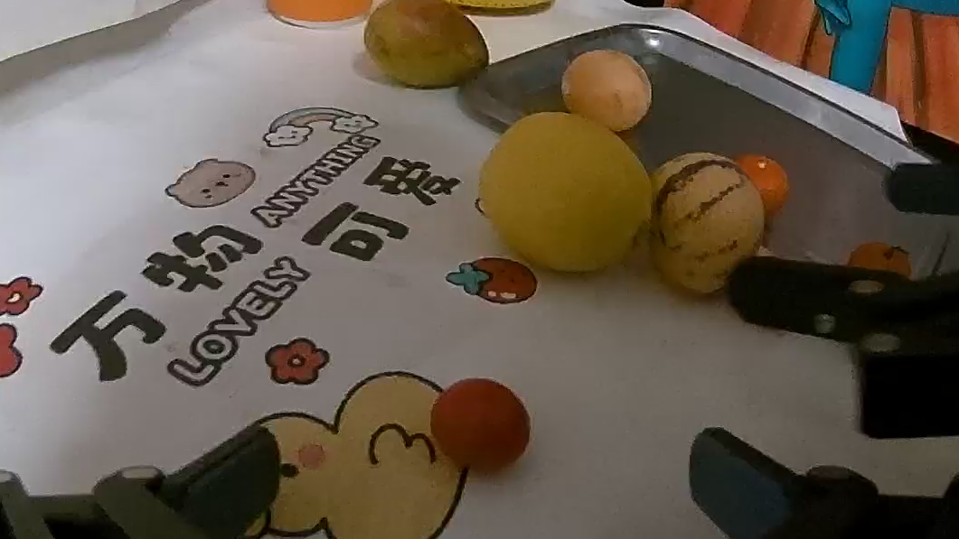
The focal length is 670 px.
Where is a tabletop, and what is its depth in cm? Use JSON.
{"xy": [27, 207], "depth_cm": 23.2}
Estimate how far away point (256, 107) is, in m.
0.328
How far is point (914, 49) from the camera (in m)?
0.725
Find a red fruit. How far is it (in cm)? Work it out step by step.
Pixel: (481, 425)
Edge pixels: (443, 390), (515, 461)
Span in pixels = √((515 - 443)² + (461 - 390)²) = 101 px
True span ≈ 2.6 cm
Distance = focal length · true span / span in pixels = 670 · 2.6 / 101 = 17.2 cm
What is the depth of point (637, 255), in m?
0.264
